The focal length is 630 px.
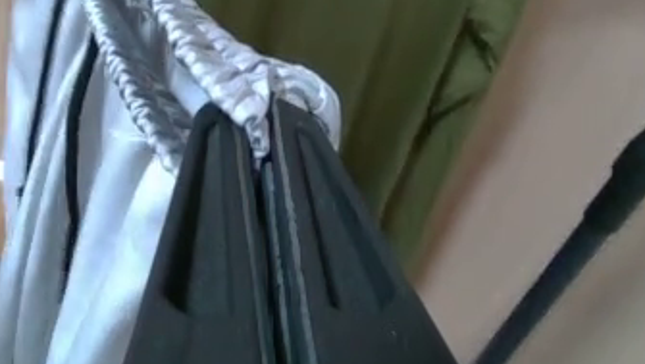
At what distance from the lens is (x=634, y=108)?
72.9cm

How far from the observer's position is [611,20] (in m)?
0.68

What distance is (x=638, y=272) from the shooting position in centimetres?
83.6

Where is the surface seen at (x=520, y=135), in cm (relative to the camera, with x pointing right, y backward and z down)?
(22.7, -78.0, -5.5)

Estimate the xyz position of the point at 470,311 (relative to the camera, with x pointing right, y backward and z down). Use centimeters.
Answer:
(20.3, -94.0, 18.0)

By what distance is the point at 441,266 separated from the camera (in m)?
0.91

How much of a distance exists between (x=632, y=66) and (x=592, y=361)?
0.42m

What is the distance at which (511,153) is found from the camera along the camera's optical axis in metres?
0.80

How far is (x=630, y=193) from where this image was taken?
50.6 cm

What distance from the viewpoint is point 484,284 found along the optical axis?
0.91 m

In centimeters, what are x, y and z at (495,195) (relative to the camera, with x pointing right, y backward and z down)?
(21.1, -83.2, 1.6)

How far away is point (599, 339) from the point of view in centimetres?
90.2

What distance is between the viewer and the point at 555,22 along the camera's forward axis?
2.290 feet
